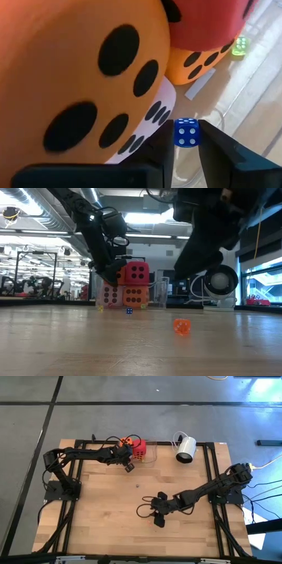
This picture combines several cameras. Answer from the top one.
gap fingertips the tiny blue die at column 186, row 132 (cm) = 1.1
